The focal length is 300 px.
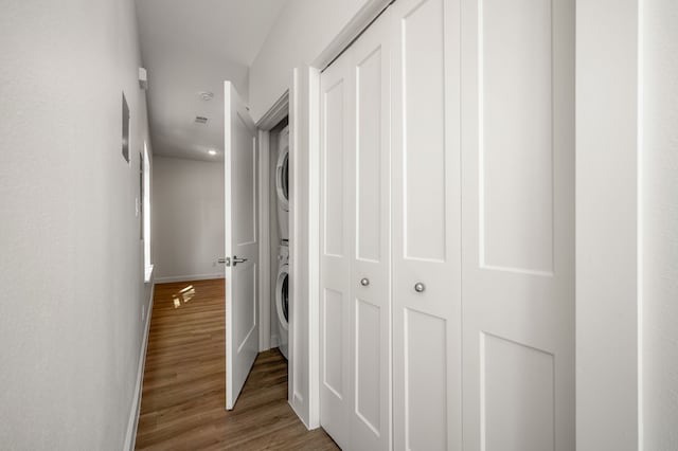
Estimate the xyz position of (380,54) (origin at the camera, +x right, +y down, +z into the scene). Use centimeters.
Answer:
(19, -76, 131)

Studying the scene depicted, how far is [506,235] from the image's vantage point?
32.9 inches

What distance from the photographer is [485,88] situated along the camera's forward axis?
88cm

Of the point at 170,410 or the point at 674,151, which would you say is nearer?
the point at 674,151

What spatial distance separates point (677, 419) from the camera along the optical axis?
1.67ft

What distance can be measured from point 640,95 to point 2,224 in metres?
1.05

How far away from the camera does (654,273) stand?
54 cm

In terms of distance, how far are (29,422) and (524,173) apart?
1119mm

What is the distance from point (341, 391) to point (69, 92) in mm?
1620

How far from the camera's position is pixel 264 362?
2.64 metres

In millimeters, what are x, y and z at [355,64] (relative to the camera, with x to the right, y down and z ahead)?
(82, -805, 1475)

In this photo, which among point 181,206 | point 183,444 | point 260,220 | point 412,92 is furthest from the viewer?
point 181,206

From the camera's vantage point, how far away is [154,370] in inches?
97.4

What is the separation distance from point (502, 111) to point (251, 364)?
2555 millimetres

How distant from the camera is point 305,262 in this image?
5.94 feet

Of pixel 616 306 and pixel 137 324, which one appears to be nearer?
pixel 616 306

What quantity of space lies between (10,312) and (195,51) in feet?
9.75

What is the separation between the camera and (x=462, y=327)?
95 centimetres

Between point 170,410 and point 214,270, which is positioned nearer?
point 170,410

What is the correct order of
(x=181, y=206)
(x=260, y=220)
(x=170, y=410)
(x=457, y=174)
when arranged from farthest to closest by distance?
1. (x=181, y=206)
2. (x=260, y=220)
3. (x=170, y=410)
4. (x=457, y=174)

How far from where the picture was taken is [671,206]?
519 mm

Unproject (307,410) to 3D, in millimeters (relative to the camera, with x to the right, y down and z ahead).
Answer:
(-185, 1094, 1751)

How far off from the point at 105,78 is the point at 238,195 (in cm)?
112
